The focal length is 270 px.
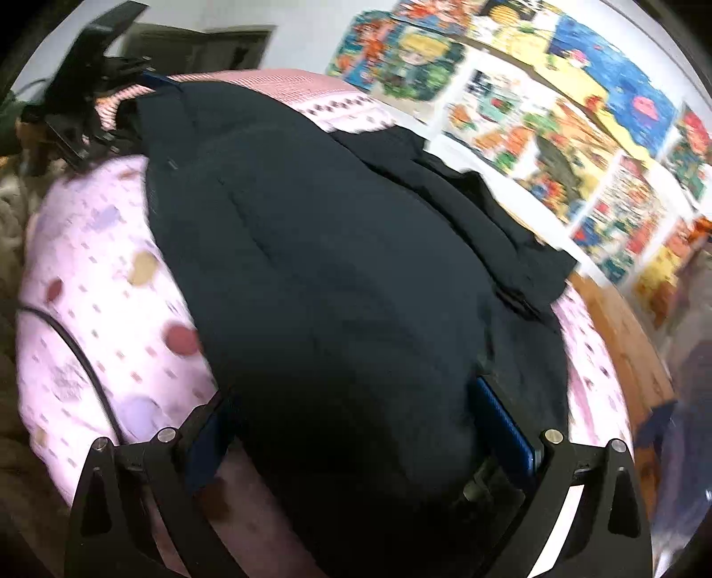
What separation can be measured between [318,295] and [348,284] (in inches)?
0.51

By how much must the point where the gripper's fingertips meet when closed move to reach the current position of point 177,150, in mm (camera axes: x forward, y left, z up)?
(1, 118, 135)

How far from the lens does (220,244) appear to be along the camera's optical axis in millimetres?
110

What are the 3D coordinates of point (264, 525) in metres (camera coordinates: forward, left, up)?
(0.070, 0.034, -0.081)

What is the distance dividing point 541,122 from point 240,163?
90.1 centimetres

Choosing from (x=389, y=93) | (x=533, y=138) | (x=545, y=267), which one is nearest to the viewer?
(x=545, y=267)

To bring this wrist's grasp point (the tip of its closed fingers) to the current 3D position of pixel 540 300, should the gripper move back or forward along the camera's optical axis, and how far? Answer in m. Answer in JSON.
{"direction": "forward", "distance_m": 0.177}

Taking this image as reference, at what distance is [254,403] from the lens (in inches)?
3.50

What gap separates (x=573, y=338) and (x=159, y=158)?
48.9 cm

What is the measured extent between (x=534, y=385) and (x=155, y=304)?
0.838ft

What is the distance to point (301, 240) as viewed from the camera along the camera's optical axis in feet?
0.382

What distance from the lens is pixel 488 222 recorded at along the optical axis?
0.360m

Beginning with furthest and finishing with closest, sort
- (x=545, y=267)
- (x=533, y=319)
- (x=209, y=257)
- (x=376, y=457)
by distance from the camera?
(x=545, y=267) → (x=533, y=319) → (x=209, y=257) → (x=376, y=457)

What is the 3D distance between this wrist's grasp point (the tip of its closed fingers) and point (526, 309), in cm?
26.9

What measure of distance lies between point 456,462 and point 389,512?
32 millimetres

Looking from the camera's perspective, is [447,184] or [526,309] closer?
[526,309]

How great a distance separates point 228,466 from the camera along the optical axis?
81 mm

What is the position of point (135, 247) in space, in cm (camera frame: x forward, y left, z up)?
(10.4, 11.3, 2.7)

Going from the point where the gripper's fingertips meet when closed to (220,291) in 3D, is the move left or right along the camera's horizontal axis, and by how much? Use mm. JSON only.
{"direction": "left", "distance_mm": 57}

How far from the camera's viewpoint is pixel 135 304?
89mm

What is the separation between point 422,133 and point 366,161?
1.927 feet

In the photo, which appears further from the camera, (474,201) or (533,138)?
(533,138)

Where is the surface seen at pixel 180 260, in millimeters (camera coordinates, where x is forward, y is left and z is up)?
(107, 82, 19)

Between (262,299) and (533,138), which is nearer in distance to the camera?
(262,299)

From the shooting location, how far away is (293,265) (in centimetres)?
11.3

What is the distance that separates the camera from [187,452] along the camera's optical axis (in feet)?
0.186

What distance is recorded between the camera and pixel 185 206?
113 mm
